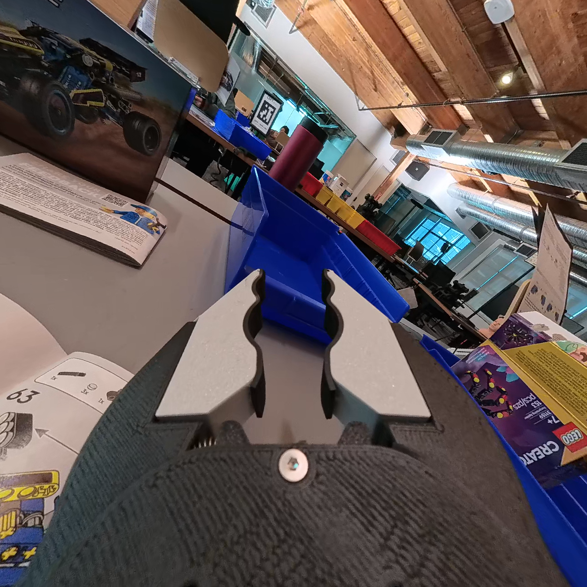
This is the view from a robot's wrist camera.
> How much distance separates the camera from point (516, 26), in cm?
It's 240.4 cm away.
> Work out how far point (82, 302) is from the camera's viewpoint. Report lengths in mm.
Depth: 161 mm.
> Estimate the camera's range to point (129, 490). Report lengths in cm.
4.6 cm, roughly.
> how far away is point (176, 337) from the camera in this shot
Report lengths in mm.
Its depth is about 85 mm.
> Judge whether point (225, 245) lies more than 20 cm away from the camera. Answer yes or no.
yes
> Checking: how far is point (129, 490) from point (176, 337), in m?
It comes to 0.046 m.
